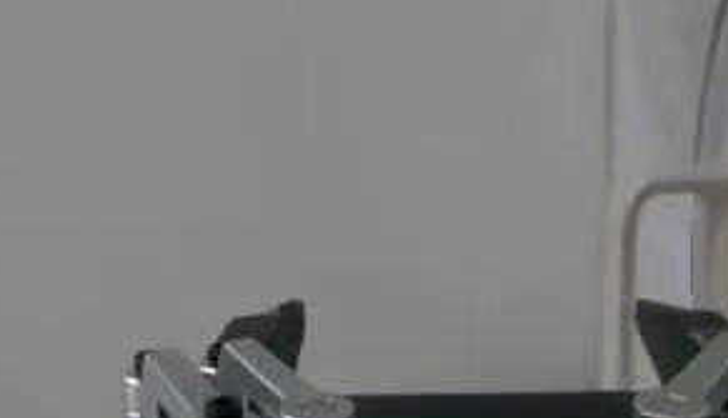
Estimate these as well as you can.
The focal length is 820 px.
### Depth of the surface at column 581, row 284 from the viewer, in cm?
Approximately 67.8 centimetres.

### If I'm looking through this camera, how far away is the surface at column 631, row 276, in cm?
Approximately 58.6 centimetres.

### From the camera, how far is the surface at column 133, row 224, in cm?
Approximately 71.7 centimetres.

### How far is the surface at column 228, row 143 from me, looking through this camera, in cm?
Approximately 69.5 centimetres.

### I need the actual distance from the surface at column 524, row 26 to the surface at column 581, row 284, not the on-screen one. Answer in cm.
Approximately 21.7 centimetres.

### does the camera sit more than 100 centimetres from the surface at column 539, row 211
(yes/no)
No.

